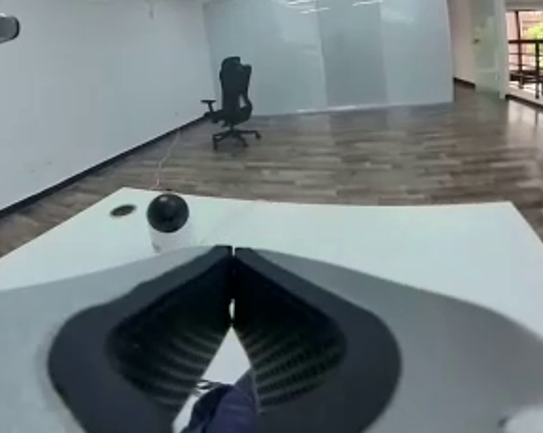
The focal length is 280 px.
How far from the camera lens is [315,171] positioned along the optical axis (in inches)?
98.99

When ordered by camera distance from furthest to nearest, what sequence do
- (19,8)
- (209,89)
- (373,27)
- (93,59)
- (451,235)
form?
(209,89)
(373,27)
(93,59)
(19,8)
(451,235)

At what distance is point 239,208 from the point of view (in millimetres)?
591

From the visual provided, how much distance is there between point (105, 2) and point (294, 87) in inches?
125.48

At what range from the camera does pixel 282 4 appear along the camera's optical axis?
3.733 meters

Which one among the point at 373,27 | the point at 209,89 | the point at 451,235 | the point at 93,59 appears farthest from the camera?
the point at 209,89

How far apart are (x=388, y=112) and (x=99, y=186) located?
3928 mm

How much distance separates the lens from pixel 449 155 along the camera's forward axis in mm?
2368

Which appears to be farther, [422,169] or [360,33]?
[360,33]

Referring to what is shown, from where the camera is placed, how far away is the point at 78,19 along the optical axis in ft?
6.995

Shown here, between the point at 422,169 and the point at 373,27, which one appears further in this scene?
the point at 373,27

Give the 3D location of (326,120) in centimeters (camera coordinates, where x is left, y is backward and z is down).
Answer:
(-82.1, -398.4, -134.5)

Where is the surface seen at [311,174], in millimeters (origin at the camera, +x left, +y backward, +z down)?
(-341, -2461, -342)

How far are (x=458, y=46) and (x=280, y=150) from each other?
4.333 meters

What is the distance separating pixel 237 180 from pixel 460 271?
7.370ft

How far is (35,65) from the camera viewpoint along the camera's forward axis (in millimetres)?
1892

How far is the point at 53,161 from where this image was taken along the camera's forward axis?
240.5 centimetres

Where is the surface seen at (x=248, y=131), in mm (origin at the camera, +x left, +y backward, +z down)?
(282, -3595, -1081)

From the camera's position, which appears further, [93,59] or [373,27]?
[373,27]

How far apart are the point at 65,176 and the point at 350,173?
2815mm

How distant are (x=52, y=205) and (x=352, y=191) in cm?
259.1

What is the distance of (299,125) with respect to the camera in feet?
12.848

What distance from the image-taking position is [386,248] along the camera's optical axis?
443 millimetres
